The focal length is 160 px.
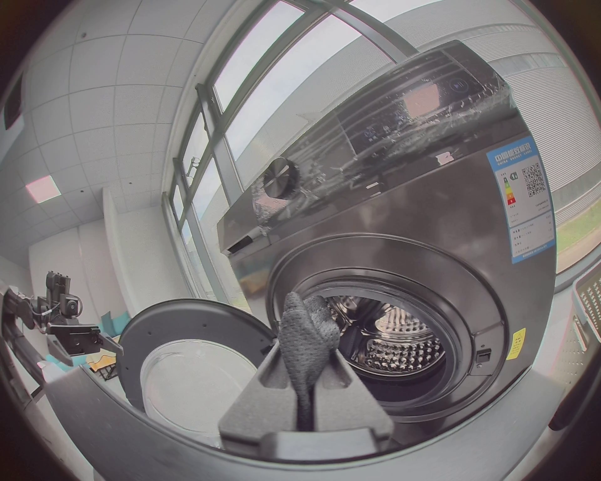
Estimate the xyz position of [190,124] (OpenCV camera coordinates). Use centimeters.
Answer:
(-160.3, -168.9, 176.9)

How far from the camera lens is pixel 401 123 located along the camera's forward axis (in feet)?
0.388

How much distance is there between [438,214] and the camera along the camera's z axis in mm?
127

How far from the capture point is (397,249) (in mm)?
165

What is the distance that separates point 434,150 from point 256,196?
26.1 cm

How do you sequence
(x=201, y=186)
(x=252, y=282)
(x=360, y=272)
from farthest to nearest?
(x=201, y=186)
(x=252, y=282)
(x=360, y=272)

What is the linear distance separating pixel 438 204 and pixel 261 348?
16.06 inches

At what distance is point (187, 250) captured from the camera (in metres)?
3.097

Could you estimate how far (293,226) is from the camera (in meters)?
0.240

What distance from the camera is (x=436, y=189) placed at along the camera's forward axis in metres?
0.122

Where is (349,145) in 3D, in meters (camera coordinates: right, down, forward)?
(0.053, -0.103, 0.158)

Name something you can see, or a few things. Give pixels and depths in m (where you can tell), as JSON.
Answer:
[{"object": "garment", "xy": [305, 341]}, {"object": "steel drum", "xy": [392, 341], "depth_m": 0.448}]

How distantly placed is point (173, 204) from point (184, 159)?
143.0cm

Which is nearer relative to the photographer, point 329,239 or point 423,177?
point 423,177

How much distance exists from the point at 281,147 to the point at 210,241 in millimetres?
1808

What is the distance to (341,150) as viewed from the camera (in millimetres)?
165

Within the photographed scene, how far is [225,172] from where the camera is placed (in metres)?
1.334

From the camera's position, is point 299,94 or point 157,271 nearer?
point 299,94
